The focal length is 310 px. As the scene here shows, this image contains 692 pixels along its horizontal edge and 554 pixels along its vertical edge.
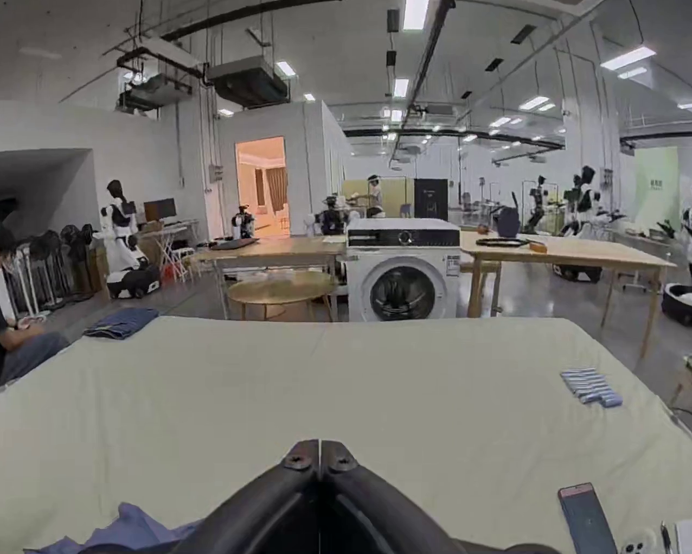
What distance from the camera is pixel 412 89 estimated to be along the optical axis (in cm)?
700.8

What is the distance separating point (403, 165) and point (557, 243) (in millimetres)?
6425

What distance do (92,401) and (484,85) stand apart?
9798 millimetres

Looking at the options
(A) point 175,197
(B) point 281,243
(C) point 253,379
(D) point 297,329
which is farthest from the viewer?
(A) point 175,197

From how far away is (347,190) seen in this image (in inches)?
292.87

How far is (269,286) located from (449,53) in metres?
8.639

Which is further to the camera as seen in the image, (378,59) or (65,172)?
(378,59)

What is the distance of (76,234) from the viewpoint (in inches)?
134.91

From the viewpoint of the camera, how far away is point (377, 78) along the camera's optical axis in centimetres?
724.5

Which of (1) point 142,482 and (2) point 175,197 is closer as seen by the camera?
(1) point 142,482

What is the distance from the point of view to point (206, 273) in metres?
4.491

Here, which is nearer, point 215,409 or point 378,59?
point 215,409

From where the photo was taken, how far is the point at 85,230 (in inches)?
135.19

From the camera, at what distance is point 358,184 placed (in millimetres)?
7394

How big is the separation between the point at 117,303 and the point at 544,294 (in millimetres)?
5292

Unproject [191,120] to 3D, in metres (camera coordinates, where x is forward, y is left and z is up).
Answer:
(5.400, 3.103, 3.358)

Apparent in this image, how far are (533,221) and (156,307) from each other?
273.14 inches

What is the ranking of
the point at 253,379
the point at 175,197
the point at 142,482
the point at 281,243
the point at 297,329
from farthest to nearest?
the point at 175,197, the point at 281,243, the point at 297,329, the point at 253,379, the point at 142,482

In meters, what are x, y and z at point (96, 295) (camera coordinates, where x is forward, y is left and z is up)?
(3.615, 3.737, -0.194)

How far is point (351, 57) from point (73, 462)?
909.9 centimetres

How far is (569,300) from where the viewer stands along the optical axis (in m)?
2.995

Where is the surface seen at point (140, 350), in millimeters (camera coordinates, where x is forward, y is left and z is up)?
(882, 705, -240)

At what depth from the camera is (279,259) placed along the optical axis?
1.638 meters
